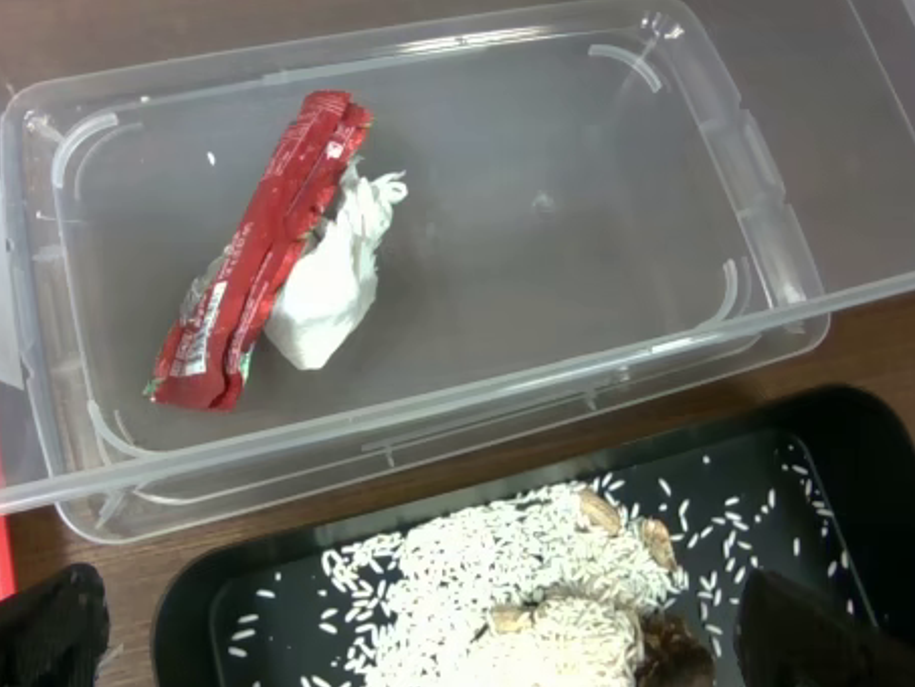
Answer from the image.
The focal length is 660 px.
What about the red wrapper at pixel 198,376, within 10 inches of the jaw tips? Yes.
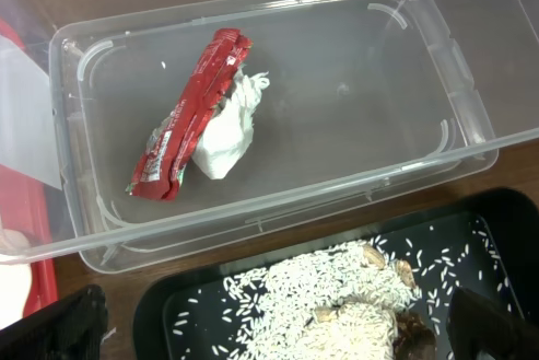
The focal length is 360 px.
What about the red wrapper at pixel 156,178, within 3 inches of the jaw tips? No.
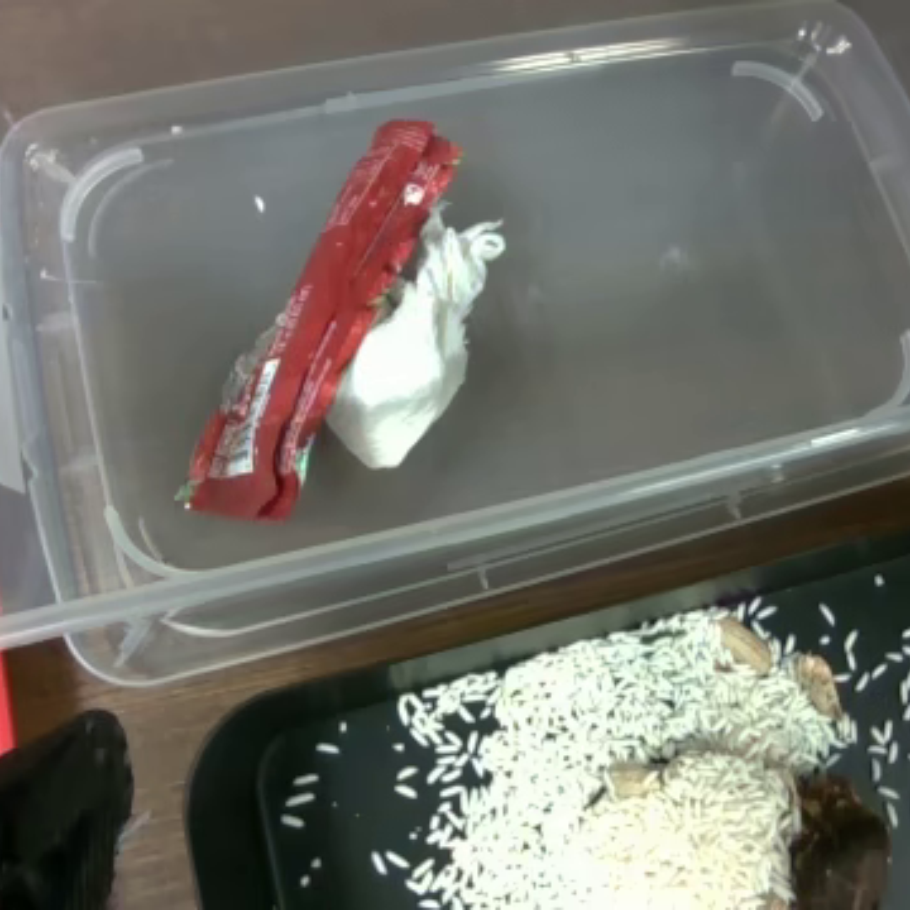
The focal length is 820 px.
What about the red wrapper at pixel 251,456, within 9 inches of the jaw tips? Yes.
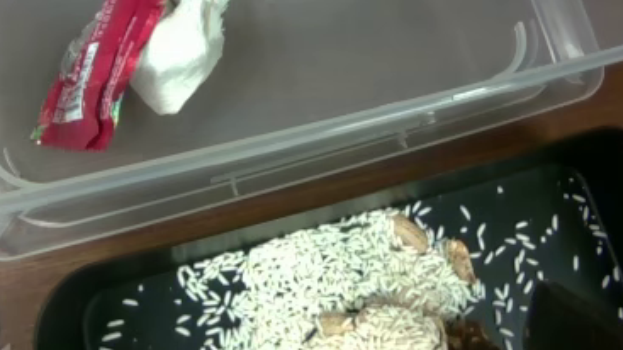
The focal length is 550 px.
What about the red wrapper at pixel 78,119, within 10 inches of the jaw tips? Yes.
